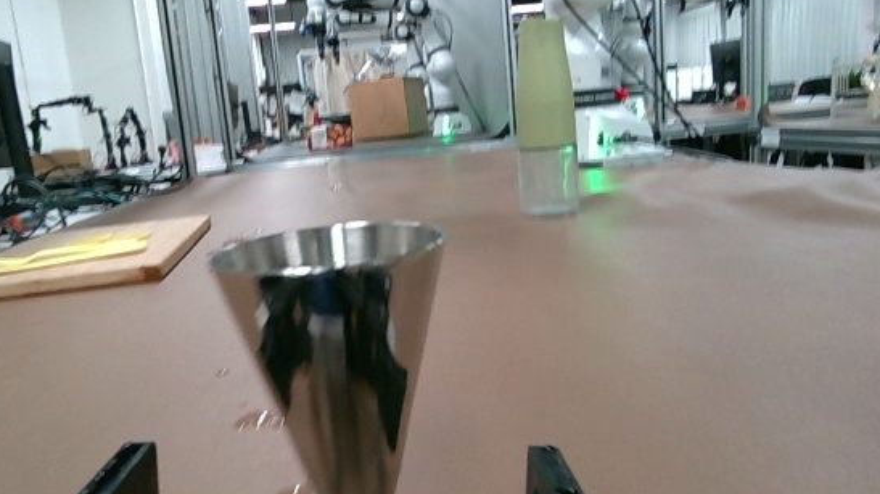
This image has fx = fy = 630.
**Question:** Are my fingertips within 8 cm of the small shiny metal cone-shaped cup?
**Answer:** yes

